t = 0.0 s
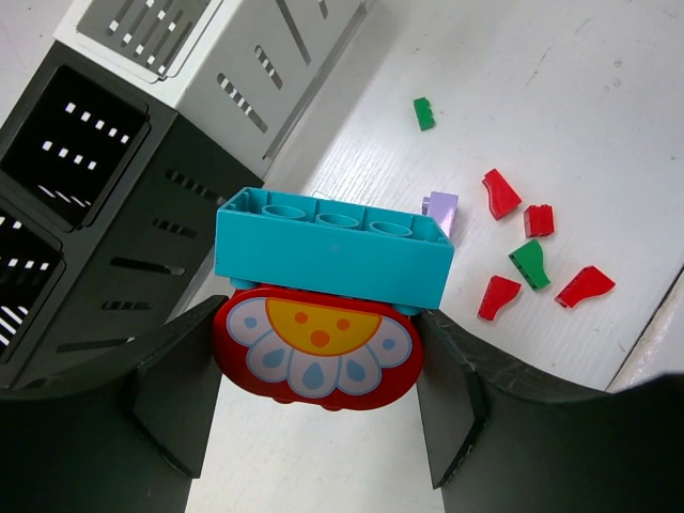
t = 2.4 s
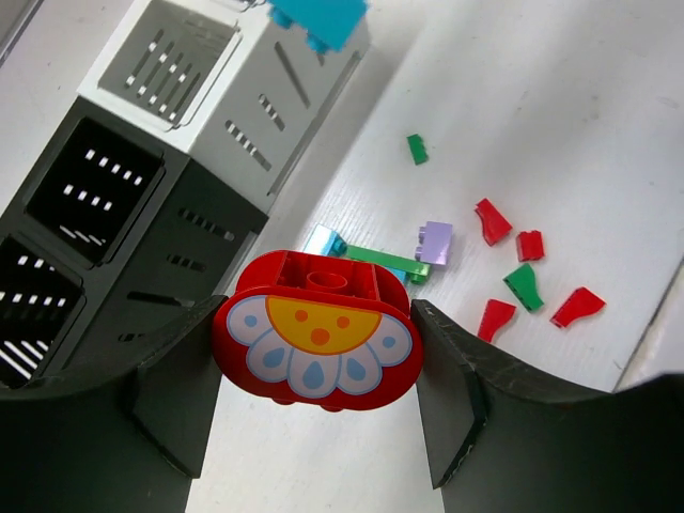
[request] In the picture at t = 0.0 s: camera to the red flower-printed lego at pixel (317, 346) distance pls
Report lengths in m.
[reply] about 0.121 m
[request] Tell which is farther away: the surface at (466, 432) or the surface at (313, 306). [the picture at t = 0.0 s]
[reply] the surface at (313, 306)
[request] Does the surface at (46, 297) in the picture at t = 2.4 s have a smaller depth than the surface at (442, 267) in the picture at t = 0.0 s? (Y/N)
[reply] N
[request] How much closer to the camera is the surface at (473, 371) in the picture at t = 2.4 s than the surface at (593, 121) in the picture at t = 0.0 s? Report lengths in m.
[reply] 0.227 m
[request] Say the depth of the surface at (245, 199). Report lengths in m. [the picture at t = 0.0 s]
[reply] about 0.132 m
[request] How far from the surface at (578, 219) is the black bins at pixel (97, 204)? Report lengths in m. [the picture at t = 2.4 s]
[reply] about 0.372 m
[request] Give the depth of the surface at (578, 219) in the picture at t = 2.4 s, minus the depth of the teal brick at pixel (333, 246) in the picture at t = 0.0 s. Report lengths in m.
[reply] 0.210 m
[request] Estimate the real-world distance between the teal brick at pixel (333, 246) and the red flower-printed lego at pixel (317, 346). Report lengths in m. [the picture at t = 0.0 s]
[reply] about 0.030 m
